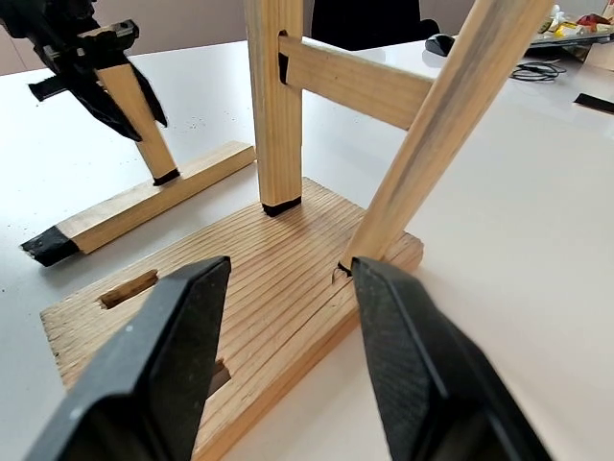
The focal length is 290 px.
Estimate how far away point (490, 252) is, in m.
0.241
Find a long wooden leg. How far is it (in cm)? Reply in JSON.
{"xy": [500, 28], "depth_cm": 9.9}
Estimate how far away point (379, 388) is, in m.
0.079
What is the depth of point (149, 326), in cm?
6.3
